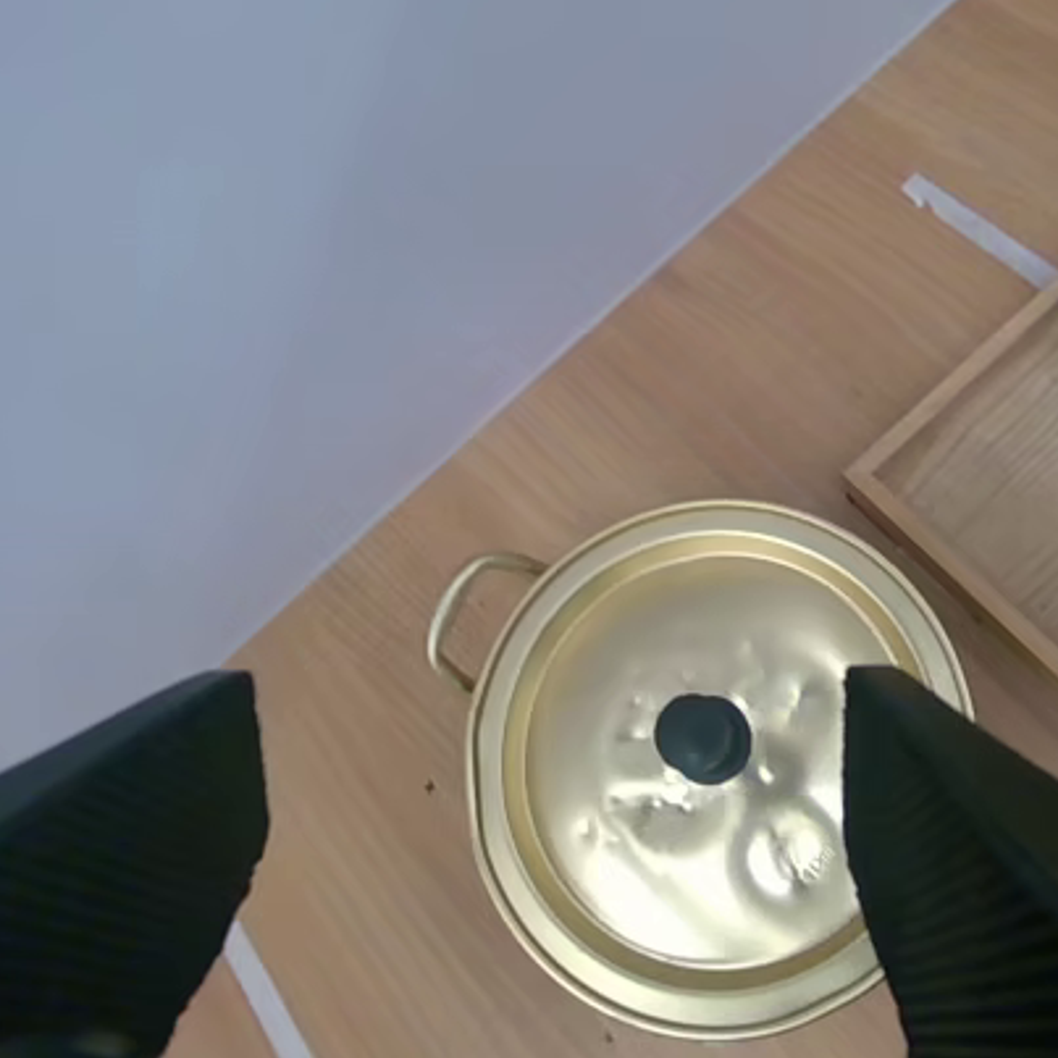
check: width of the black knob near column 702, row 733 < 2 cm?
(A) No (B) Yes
(A)
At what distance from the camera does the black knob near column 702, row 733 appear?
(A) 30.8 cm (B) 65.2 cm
(A)
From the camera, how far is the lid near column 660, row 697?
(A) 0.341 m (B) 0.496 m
(A)
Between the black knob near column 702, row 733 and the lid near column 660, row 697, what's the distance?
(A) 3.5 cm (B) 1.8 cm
(A)
